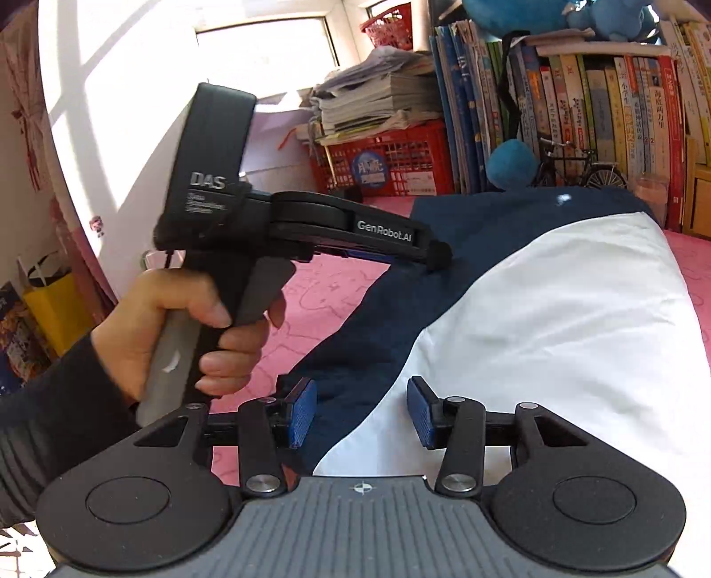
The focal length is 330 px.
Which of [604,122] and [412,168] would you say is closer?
[604,122]

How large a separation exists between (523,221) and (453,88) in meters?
0.327

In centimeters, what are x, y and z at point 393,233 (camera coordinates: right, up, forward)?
(1.4, 3.3, 14.7)

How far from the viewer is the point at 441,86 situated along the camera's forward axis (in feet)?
1.328

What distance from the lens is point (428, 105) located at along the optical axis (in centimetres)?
44.6

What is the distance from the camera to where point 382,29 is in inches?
17.23

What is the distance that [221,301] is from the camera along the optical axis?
16.3cm

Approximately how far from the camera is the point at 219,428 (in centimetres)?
8.1

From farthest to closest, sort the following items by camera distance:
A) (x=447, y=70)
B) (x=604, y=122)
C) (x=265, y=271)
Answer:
1. (x=447, y=70)
2. (x=604, y=122)
3. (x=265, y=271)

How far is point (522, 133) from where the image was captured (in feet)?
1.257

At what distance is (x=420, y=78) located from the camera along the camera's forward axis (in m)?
0.424

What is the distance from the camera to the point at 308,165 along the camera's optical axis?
2.345ft

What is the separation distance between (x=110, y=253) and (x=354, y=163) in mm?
508

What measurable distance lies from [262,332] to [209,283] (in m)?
0.045

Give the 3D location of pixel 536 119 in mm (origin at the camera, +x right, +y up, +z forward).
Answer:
(245, 264, 371)

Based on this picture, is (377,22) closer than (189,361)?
No

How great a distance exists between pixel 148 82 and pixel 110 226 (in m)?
0.294

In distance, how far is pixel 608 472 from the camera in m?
0.049

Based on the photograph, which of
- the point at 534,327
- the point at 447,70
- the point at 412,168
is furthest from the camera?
the point at 412,168

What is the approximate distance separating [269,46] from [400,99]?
0.449 meters

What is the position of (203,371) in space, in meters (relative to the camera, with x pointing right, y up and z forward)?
(-0.087, -0.036, 0.166)

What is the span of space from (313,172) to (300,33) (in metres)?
0.394

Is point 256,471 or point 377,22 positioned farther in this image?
point 377,22
